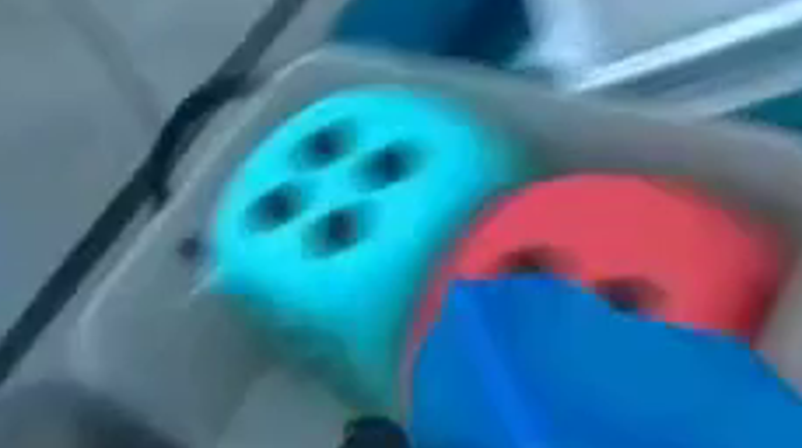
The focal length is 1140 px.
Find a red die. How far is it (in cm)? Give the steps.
Position in the image: (632, 236)
Opposite edges: (438, 268), (781, 250)
Apparent span = sqrt((781 - 438)**2 + (268 - 250)**2) = 343 px
True span ~ 8.5 cm
Distance from the camera = focal length * true span / apparent span = 1140 * 8.5 / 343 = 28.3 cm
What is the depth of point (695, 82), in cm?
34.4
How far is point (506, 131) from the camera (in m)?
0.338
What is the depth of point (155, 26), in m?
2.183
